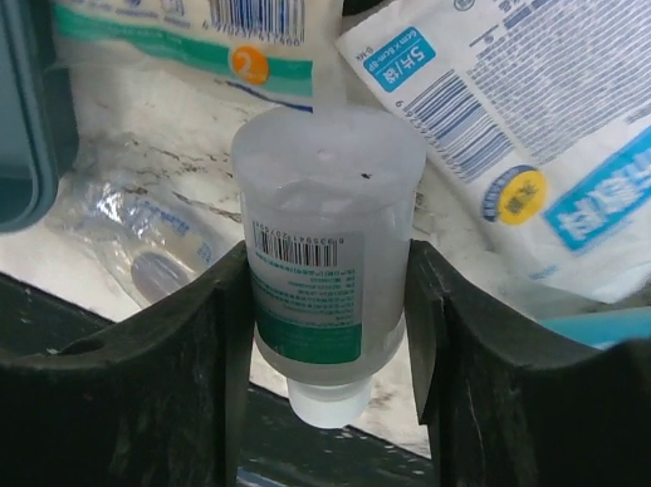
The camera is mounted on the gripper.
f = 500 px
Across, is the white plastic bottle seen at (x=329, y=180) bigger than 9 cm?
No
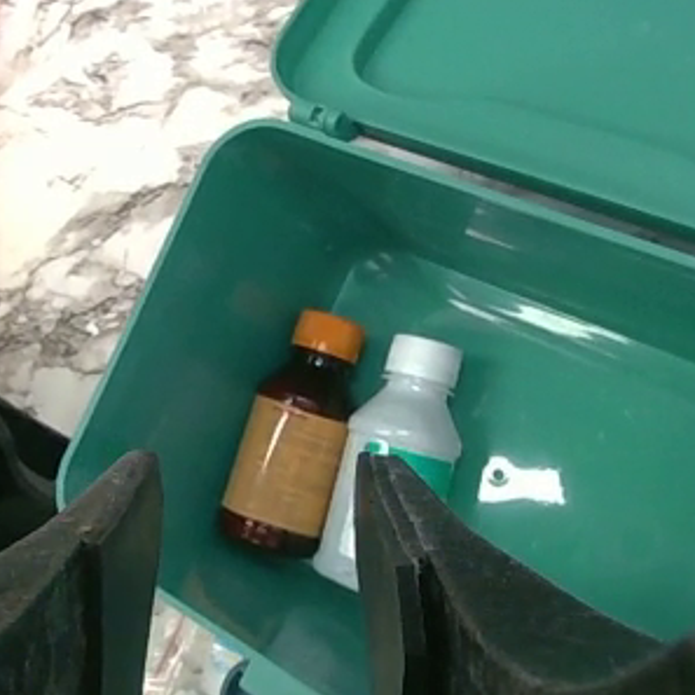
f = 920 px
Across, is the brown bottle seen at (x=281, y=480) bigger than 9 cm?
No
